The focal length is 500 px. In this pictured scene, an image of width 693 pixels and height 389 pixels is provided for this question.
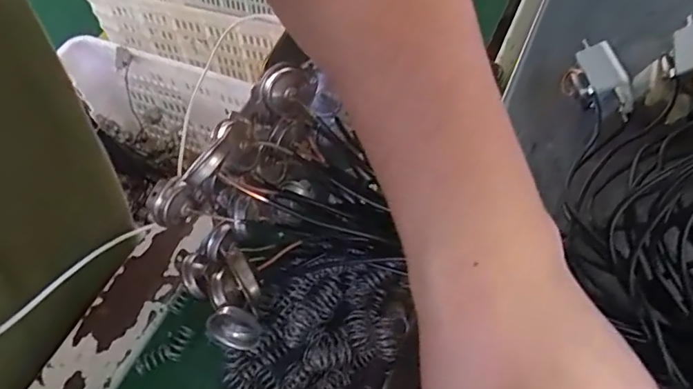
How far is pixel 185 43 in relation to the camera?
40.89 inches

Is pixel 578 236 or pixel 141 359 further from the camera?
pixel 141 359

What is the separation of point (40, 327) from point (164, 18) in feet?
2.951

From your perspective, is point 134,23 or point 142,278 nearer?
point 142,278

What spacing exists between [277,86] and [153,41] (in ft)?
3.095

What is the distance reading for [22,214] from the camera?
0.242m

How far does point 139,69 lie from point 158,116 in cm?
12.3

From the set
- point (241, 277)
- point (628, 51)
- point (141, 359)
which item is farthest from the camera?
point (628, 51)

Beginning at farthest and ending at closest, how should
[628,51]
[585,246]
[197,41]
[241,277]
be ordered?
[197,41], [628,51], [585,246], [241,277]

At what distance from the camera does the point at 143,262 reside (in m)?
0.296

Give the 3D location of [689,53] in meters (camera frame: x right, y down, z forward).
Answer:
(0.192, -0.079, 0.282)

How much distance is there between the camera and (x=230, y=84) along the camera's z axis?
89.5cm

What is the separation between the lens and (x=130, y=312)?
28.0 cm

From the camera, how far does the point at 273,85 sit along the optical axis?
25.0 centimetres

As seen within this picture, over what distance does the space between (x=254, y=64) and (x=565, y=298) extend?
38.16 inches

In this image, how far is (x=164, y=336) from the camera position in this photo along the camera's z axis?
276 mm

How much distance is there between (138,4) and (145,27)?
5.1cm

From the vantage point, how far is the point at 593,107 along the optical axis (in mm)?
301

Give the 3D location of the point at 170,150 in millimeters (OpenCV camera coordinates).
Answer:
(-371, -94, 1058)

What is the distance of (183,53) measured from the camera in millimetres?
1055

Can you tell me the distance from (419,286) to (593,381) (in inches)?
2.15

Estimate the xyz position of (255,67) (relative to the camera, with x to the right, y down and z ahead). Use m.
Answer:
(-0.190, -0.264, 1.044)
